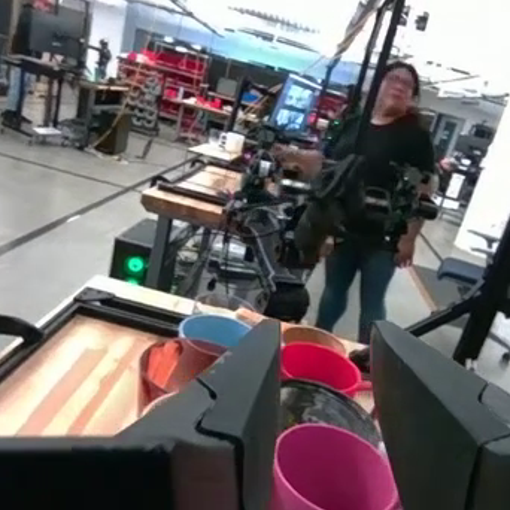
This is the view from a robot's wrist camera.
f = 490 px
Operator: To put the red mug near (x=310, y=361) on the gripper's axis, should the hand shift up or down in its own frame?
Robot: It's down.
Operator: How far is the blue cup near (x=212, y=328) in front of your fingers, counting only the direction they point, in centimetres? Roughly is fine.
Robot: It's 33 cm.
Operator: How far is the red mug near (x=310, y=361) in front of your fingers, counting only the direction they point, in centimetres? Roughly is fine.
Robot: It's 34 cm.
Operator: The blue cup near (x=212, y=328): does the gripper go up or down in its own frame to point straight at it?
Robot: It's down in the gripper's frame.
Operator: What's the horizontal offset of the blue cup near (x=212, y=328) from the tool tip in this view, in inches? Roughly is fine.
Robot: 3 in left.
